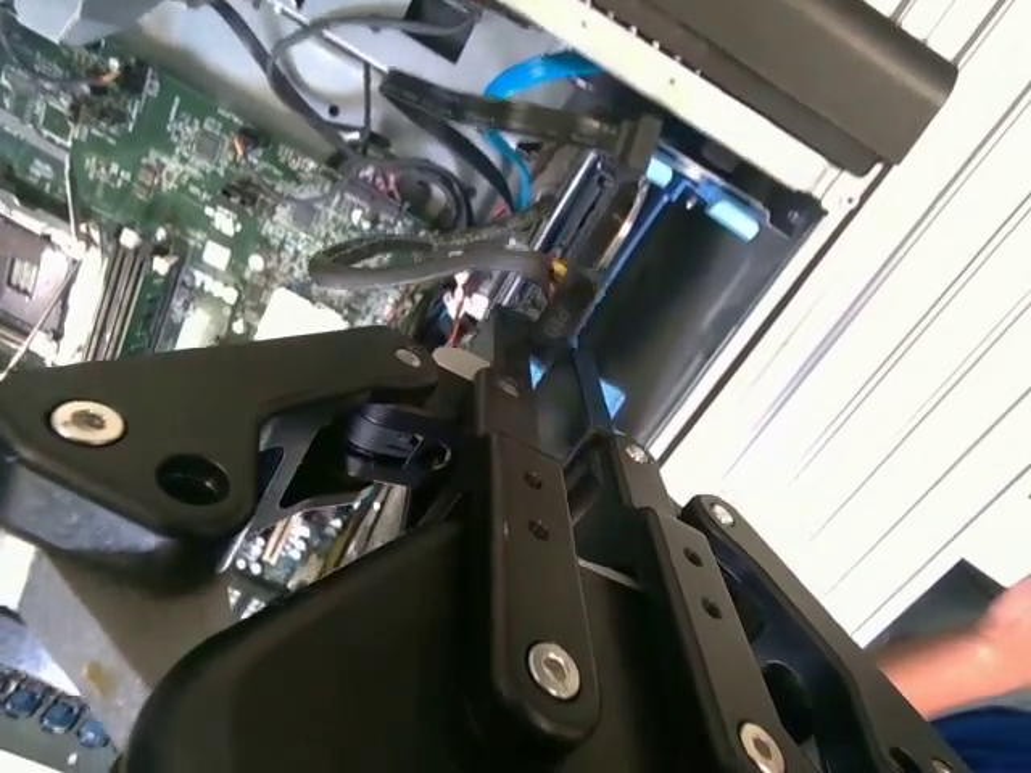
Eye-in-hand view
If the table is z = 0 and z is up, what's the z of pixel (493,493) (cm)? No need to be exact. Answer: 28 centimetres
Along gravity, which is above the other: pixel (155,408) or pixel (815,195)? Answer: pixel (155,408)
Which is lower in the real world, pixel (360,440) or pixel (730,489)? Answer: pixel (730,489)
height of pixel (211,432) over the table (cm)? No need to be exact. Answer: 29 centimetres
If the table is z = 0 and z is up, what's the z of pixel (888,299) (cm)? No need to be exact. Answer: 0 centimetres
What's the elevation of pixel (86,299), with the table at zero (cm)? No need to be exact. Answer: 2 centimetres
